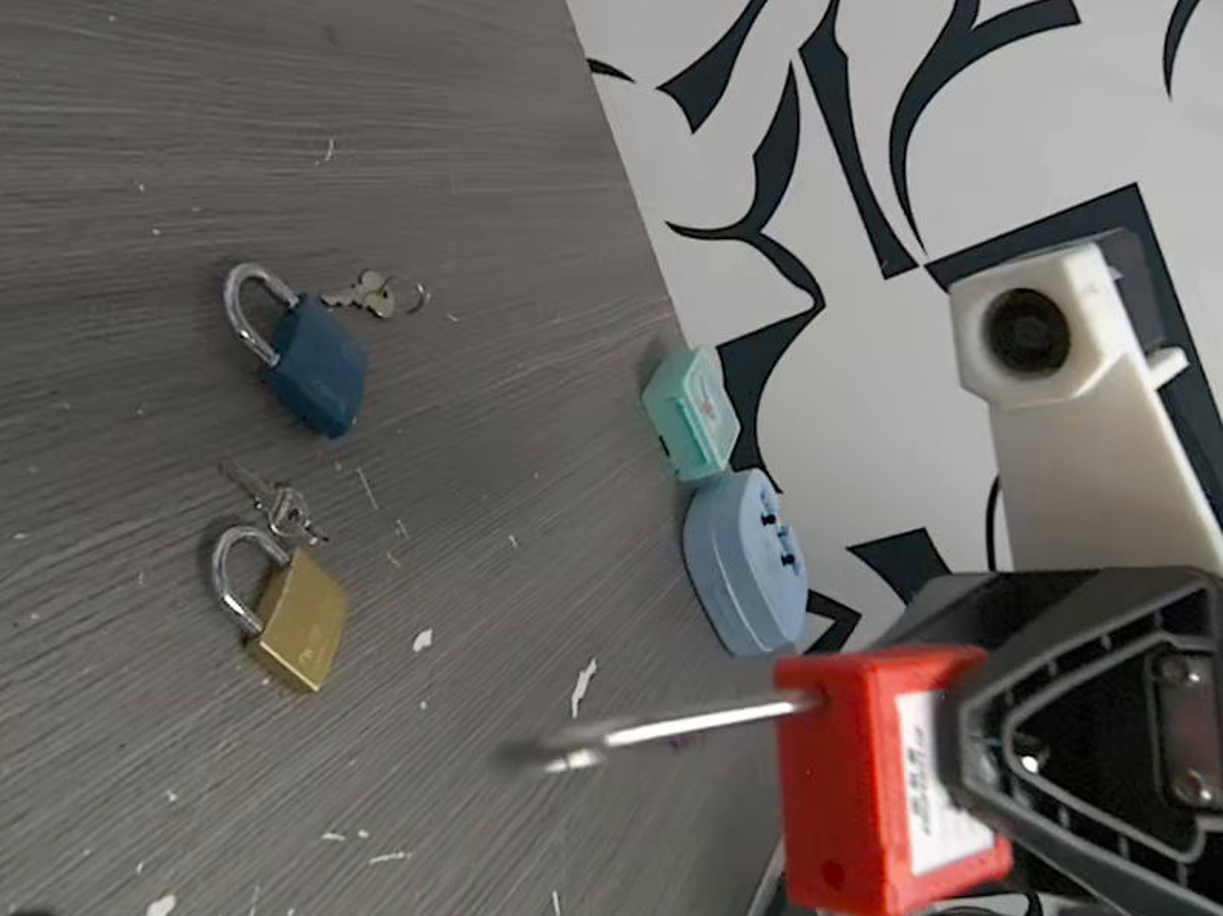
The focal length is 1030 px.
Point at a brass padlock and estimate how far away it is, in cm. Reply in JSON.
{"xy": [290, 623], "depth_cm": 32.1}
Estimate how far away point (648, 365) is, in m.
0.66
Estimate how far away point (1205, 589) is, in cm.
21.6
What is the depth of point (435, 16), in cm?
54.9
